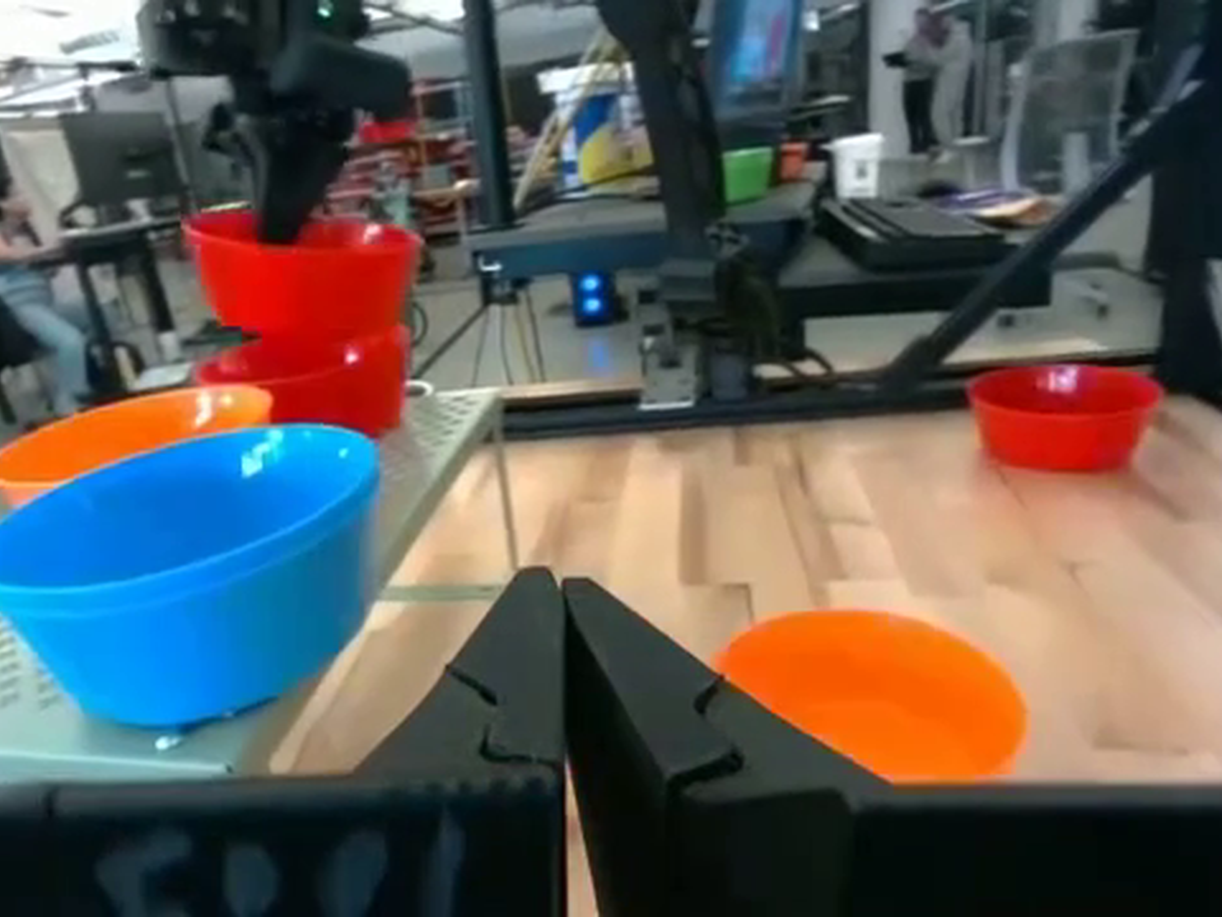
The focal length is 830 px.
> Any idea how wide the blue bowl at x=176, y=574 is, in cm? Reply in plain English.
The real-world width of the blue bowl at x=176, y=574 is close to 9.8 centimetres.
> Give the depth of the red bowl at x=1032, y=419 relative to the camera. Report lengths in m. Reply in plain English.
In camera coordinates, the red bowl at x=1032, y=419 has a depth of 0.649 metres.
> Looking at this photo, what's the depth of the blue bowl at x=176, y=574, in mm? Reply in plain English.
Looking through the camera, the blue bowl at x=176, y=574 is about 203 millimetres away.
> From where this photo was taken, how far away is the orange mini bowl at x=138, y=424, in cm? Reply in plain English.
From the viewpoint of this photo, the orange mini bowl at x=138, y=424 is 40.3 centimetres away.
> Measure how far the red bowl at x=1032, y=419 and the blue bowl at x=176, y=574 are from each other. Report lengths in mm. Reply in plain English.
distance from the red bowl at x=1032, y=419 to the blue bowl at x=176, y=574 is roughly 677 millimetres
